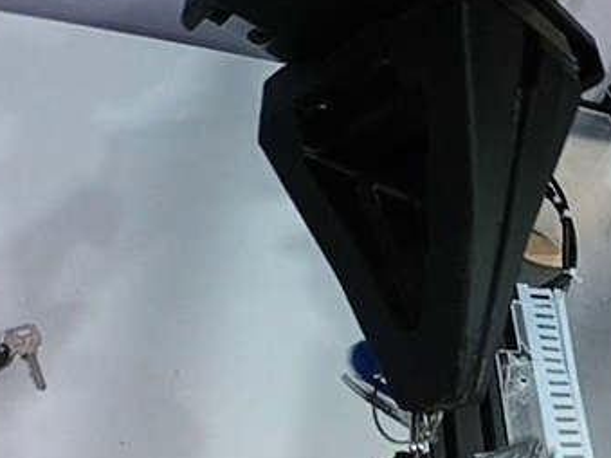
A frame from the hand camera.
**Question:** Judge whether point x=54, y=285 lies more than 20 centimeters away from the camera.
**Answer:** yep

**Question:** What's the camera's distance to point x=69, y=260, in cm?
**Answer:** Roughly 45.6 centimeters.

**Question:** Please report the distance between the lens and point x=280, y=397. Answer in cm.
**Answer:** Looks like 41.4 centimeters.

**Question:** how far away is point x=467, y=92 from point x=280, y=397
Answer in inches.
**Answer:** I get 13.4 inches.

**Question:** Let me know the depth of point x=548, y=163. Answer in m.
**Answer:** 0.121 meters.

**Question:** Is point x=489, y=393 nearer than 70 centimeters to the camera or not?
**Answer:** yep

